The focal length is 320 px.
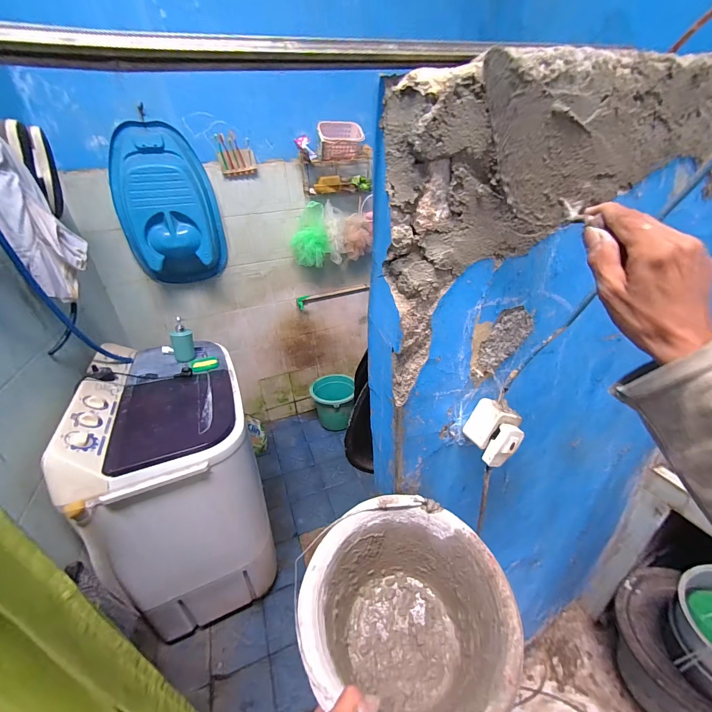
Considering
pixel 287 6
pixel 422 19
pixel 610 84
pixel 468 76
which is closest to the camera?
pixel 468 76

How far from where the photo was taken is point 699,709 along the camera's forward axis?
2.675ft

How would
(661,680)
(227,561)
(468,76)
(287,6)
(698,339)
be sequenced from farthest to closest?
(287,6) > (227,561) > (661,680) > (468,76) > (698,339)

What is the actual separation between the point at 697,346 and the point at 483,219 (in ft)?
0.70

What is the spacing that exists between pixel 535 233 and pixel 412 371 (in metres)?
0.22

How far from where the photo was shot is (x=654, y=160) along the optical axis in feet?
1.33

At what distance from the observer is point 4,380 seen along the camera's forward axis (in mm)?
831

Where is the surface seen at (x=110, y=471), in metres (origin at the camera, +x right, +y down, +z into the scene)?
(-0.639, 0.301, 0.841)

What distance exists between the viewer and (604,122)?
35.7 centimetres

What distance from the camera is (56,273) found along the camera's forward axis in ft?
3.33

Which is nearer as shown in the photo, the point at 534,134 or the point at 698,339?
the point at 698,339

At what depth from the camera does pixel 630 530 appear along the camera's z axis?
1050mm

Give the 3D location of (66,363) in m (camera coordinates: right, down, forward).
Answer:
(-0.986, 0.027, 1.101)

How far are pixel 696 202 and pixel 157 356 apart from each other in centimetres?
159.5

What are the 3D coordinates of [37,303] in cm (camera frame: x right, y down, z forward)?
(-100.6, -16.7, 102.1)

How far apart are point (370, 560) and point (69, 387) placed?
117.2cm

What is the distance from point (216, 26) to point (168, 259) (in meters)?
1.01

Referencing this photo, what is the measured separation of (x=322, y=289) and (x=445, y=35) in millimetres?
1442

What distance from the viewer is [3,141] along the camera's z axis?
897 millimetres

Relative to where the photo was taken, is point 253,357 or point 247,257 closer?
point 247,257

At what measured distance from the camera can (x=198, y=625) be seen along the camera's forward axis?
4.155 feet

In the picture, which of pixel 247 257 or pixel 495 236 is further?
pixel 247 257

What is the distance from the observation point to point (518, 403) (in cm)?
53.8
